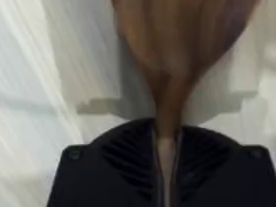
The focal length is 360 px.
Estimate depth: the point at (x=233, y=80). Answer in centimetres. Tell me briefly.

Around 18.9 centimetres.

Estimate the distance from the camera to the point at (x=244, y=76). Answer in centimetres. Answer in a sentence.

I'd estimate 18.8 centimetres.

Say whether the point at (x=94, y=134) is located less than 10 centimetres from the camera that shot this.

no

Estimate depth: the point at (x=132, y=101). Answer in centimetres. Tell me briefly.

Around 19.9 centimetres.

Estimate the distance from the camera to the point at (x=243, y=92). Answer in centimetres. Answer in a sentence.

It's about 19.3 centimetres away.

Tell me how far into the scene the point at (x=197, y=99) sits, measured from the camera. Answer in centimetres. Tell me briefly.

Around 19.8 centimetres.

